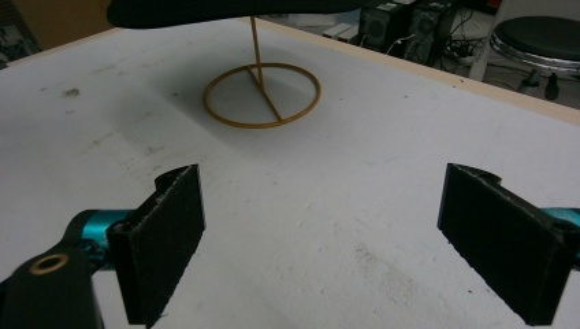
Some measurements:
- thin wooden stand pixel: column 263, row 95
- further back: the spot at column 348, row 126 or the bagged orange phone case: Not visible.
- the spot at column 208, row 25 or the spot at column 279, row 299 farther away: The spot at column 208, row 25.
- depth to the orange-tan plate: No orange-tan plate in view.
